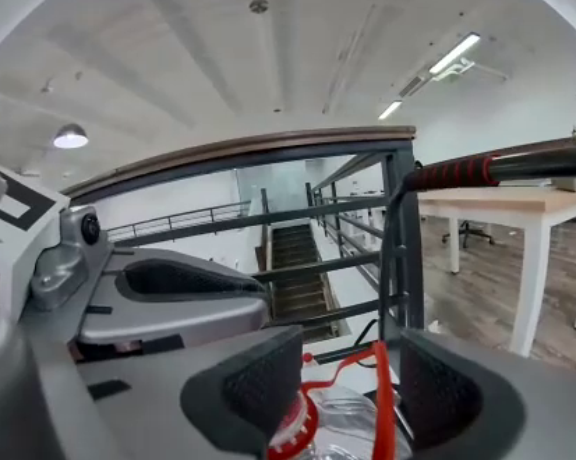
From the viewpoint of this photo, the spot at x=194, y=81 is 4117 millimeters away.
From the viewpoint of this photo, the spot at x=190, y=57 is 3296 millimeters away.
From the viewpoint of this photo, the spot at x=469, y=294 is 1137 millimeters away.
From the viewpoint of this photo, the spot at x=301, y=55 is 3447 millimeters away.
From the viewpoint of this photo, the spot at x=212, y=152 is 629 millimeters away.
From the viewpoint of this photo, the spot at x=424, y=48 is 2585 millimeters away.
